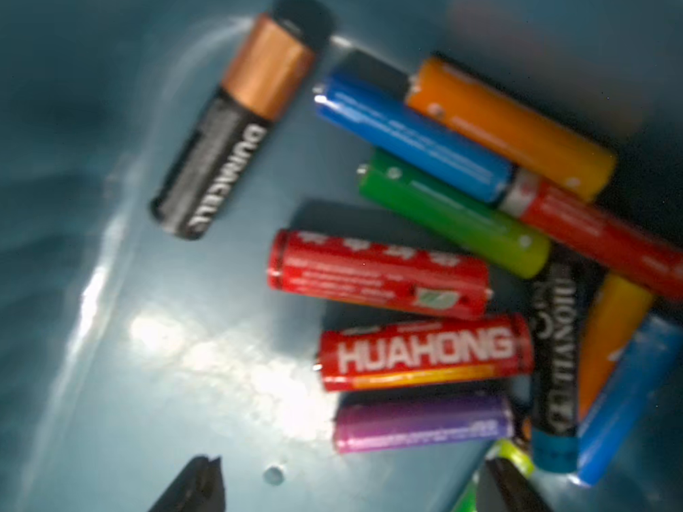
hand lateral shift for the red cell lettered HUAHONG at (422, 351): 0.02m to the right
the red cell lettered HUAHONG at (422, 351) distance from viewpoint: 0.10m
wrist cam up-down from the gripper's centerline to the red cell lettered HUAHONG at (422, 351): 0.02m up
